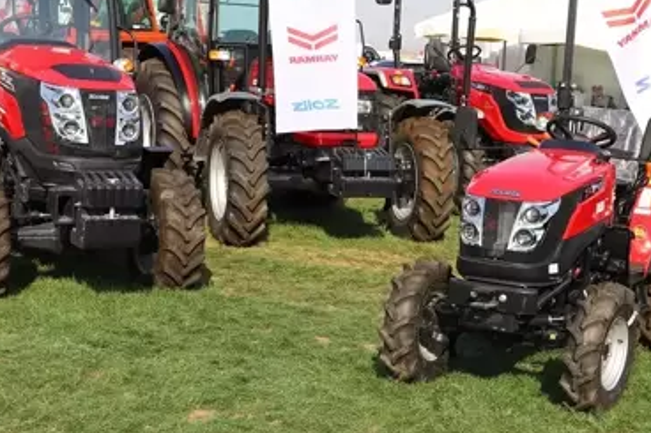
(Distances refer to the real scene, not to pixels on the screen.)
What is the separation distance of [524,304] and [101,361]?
223 cm

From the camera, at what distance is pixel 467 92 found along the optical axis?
35.8 ft

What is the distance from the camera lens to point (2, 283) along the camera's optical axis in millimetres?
7350

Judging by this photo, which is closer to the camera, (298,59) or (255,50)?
(298,59)

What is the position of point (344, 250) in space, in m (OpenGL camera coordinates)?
(0.15, -0.28, -9.90)

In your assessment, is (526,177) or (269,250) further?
(269,250)

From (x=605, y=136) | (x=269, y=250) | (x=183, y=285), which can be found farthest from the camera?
(x=269, y=250)

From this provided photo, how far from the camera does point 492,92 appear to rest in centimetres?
1225

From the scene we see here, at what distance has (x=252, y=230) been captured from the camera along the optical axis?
9455 millimetres

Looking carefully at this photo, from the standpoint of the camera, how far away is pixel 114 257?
8.69 meters

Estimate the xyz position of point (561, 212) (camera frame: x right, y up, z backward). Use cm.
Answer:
(110, 2, -550)

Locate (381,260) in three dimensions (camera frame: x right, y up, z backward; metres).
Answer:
(0.44, -0.35, -9.52)

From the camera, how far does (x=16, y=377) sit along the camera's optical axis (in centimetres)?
597

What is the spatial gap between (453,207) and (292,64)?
95.7 inches

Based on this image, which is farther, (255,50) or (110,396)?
(255,50)

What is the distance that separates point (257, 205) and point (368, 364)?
10.8ft

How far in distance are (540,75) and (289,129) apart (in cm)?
1251

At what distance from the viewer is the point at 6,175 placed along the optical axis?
304 inches

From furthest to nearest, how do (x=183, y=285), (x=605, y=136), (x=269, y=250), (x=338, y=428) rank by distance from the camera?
(x=269, y=250) → (x=183, y=285) → (x=605, y=136) → (x=338, y=428)

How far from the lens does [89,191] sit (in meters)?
7.25

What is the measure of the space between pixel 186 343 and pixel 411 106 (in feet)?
15.5

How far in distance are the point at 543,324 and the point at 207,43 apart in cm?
551

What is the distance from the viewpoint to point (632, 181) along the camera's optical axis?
6.41m
